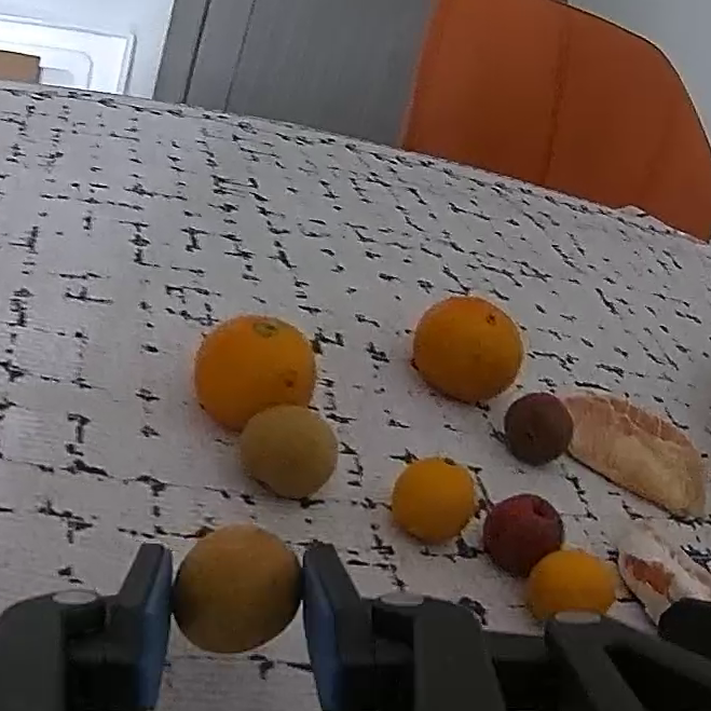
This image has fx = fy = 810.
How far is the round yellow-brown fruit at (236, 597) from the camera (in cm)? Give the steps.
Actual size ≈ 2.3 cm
Opposite edges: (236, 524), (236, 653)
Size in pixels = 653 − 524 = 129 px
Distance from the camera = focal length × actual size ÷ size in pixels = 810 × 2.3 ÷ 129 = 14.4 cm
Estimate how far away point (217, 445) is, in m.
0.243
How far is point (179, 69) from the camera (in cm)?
165.5
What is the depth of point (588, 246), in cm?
49.8
